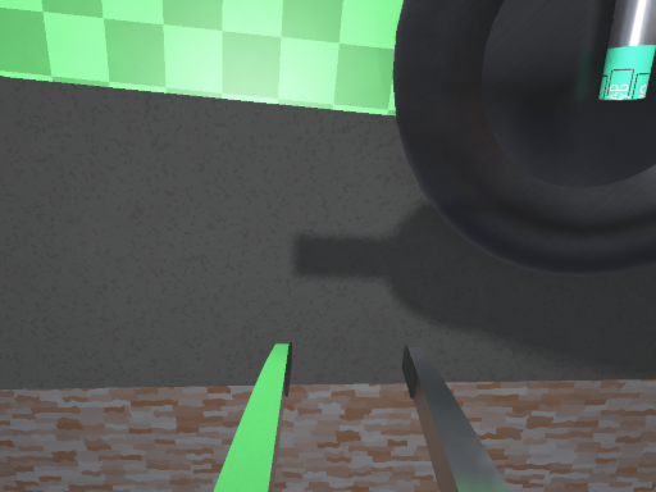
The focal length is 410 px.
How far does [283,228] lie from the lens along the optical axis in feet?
0.774

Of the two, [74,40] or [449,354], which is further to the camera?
[449,354]

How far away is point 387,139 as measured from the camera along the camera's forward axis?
218mm

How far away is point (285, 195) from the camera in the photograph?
229mm

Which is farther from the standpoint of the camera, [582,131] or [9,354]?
[9,354]

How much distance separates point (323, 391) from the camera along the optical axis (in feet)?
3.635

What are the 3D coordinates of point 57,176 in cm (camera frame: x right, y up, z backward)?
(-15.0, 3.9, -22.5)

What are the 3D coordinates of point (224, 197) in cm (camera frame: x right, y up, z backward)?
(-5.8, 2.7, -22.9)

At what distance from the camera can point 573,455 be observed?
1.194 meters

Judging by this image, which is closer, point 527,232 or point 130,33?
point 130,33

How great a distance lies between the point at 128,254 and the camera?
241 millimetres

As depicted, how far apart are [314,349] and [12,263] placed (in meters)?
0.190

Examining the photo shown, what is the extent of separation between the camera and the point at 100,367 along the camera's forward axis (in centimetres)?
27.0

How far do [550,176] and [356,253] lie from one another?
4.44 inches

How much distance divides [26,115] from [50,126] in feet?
0.041

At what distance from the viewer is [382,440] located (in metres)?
1.171

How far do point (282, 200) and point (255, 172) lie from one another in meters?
0.021

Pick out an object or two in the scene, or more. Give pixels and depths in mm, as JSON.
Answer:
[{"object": "battery", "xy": [629, 50], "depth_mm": 182}, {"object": "plate", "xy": [527, 132], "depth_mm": 210}]
